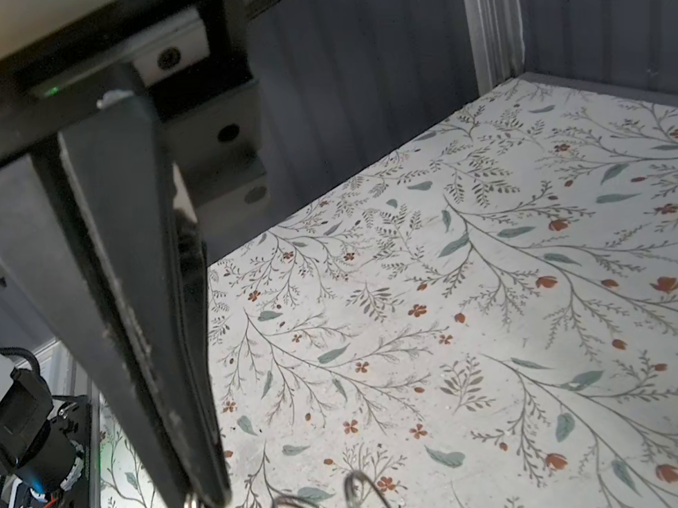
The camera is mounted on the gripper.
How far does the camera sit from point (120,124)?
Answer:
0.087 m.
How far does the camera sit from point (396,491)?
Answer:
0.364 m.
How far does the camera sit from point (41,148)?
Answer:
0.084 m.
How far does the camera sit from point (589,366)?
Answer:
0.408 m.
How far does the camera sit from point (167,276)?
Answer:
0.088 m.
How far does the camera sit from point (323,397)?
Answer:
0.449 m.
